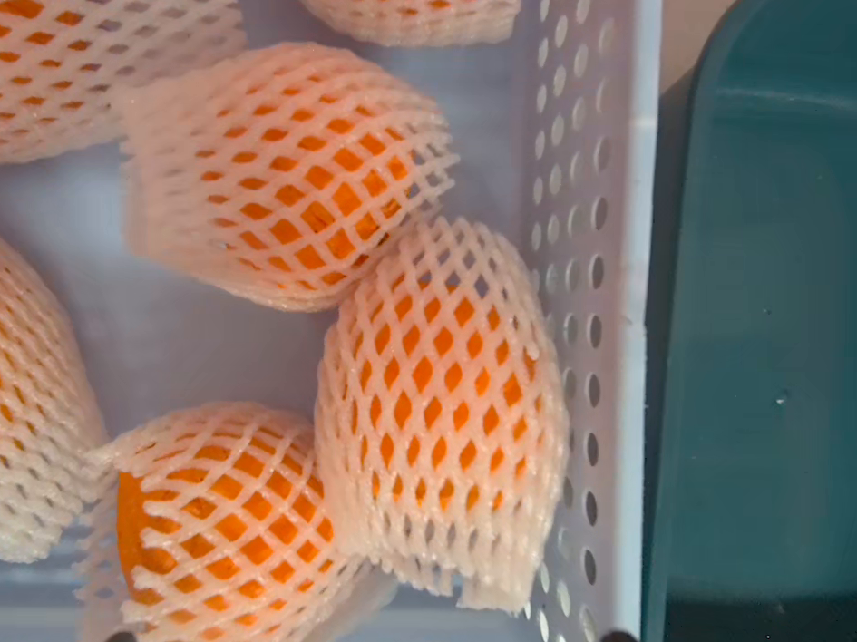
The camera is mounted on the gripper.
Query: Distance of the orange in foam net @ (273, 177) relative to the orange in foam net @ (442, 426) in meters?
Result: 0.074 m
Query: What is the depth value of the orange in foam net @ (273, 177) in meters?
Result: 0.158 m
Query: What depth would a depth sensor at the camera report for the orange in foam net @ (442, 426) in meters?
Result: 0.149 m
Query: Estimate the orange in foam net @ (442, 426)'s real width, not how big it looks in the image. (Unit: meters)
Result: 0.065 m
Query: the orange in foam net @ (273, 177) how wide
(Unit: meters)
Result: 0.091 m
